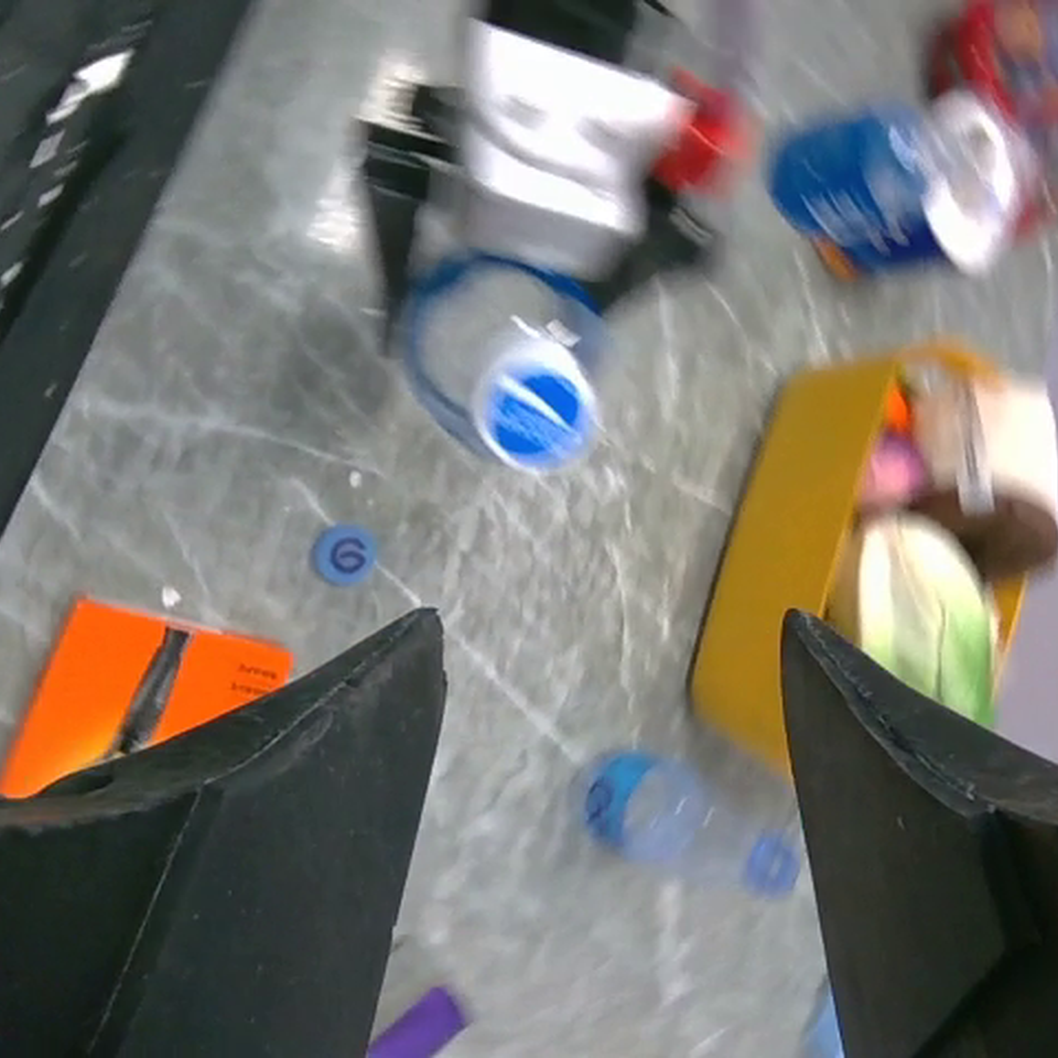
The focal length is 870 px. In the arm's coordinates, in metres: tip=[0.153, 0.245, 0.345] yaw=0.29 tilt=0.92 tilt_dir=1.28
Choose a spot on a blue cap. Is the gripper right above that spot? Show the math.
Blue cap: pixel (347, 552)
Going straight down, the gripper lands at: (231, 476)
Offset right in the picture ≈ 0.055 m
Offset up in the picture ≈ -0.044 m
Picture right, in the arm's axes = (cos(yaw), sin(yaw)) = (cos(0.29), sin(0.29)) = (0.958, 0.286)
Picture up, in the arm's axes = (-sin(yaw), cos(yaw)) = (-0.286, 0.958)
Move = offset right × picture right + offset up × picture up = 0.055 × (0.958, 0.286) + (-0.044) × (-0.286, 0.958) = (0.065, -0.026) m
Goal = tip + move = (0.153, 0.245) + (0.065, -0.026) = (0.218, 0.219) m
Distance to move = √(0.065² + (-0.026)²) = 0.070 m
Lined up (within 0.02 m)? 0.070 ≥ 0.02, so no
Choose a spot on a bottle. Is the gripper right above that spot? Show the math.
Bottle: pixel (651, 810)
Going straight down, the gripper lands at: (231, 476)
Offset right in the picture ≈ 0.200 m
Offset up in the picture ≈ -0.204 m
Picture right, in the arm's axes = (cos(yaw), sin(yaw)) = (cos(0.29), sin(0.29)) = (0.958, 0.286)
Picture up, in the arm's axes = (-sin(yaw), cos(yaw)) = (-0.286, 0.958)
Move = offset right × picture right + offset up × picture up = 0.200 × (0.958, 0.286) + (-0.204) × (-0.286, 0.958) = (0.250, -0.138) m
Goal = tip + move = (0.153, 0.245) + (0.250, -0.138) = (0.403, 0.107) m
Distance to move = √(0.250² + (-0.138)²) = 0.286 m
Lined up (within 0.02 m)? 0.286 ≥ 0.02, so no
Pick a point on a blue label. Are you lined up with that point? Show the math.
Blue label: pixel (847, 177)
Going straight down, the gripper lands at: (231, 476)
Offset right in the picture ≈ 0.275 m
Offset up in the picture ≈ 0.149 m
Picture right, in the arm's axes = (cos(yaw), sin(yaw)) = (cos(0.29), sin(0.29)) = (0.958, 0.286)
Picture up, in the arm's axes = (-sin(yaw), cos(yaw)) = (-0.286, 0.958)
Move = offset right × picture right + offset up × picture up = 0.275 × (0.958, 0.286) + 0.149 × (-0.286, 0.958) = (0.221, 0.221) m
Goal = tip + move = (0.153, 0.245) + (0.221, 0.221) = (0.374, 0.466) m
Distance to move = √(0.221² + 0.221²) = 0.313 m
Lined up (within 0.02 m)? 0.313 ≥ 0.02, so no
